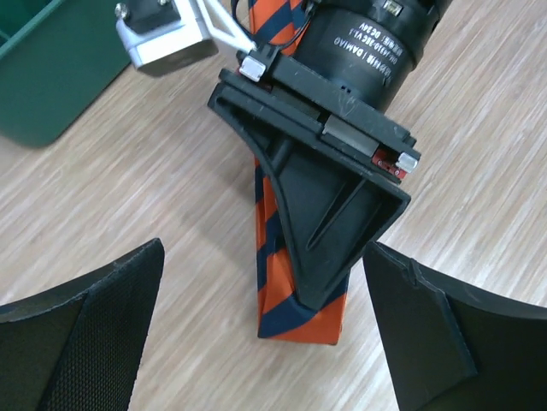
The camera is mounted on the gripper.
How far ahead of the fingertips, along the gripper's axis, is the green compartment tray near (63, 53)?
=> roughly 5.8 inches
From the wrist camera, does the green compartment tray near (63, 53) show up left or right of the gripper?
=> left
Euclidean distance, fingertips → the fabric near (285, 320)?
=> roughly 2.4 inches
